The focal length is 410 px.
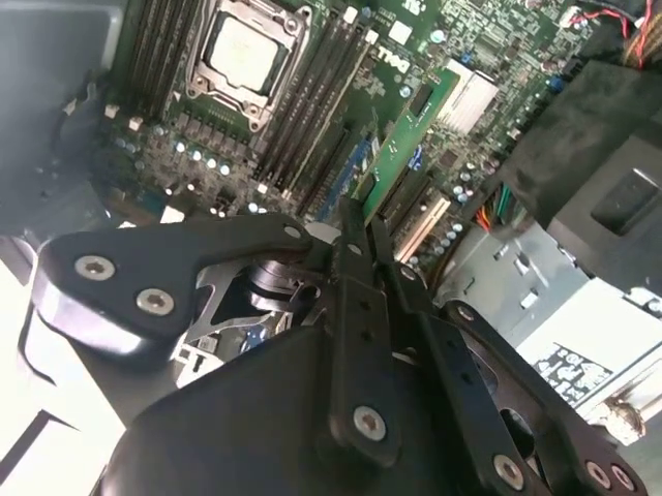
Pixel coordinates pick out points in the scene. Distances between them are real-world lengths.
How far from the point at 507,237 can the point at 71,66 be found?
332 millimetres

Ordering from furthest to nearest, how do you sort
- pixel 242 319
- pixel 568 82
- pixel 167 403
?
1. pixel 568 82
2. pixel 242 319
3. pixel 167 403

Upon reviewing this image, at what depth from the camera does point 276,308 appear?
114 mm

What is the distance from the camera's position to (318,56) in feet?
1.009

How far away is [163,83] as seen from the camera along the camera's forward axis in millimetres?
325

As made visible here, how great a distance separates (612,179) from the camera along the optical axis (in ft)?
0.715

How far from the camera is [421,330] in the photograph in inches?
3.91

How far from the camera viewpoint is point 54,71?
0.869 ft

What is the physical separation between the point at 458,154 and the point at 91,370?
0.324 meters

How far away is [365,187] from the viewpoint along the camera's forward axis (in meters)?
0.169

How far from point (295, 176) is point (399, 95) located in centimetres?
10.7

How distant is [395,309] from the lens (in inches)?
4.53

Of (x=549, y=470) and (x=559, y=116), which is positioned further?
(x=559, y=116)

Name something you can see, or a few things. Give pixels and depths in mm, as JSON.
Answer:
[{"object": "board", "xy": [167, 155], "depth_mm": 357}, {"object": "ram", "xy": [409, 135], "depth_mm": 155}]

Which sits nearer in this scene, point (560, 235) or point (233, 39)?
point (560, 235)

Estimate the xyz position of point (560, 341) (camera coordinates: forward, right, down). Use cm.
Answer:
(24.6, 14.0, 5.9)

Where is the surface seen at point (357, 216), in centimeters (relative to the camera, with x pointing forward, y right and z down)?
(15.2, 1.0, -1.0)

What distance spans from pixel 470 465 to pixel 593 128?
0.798 feet
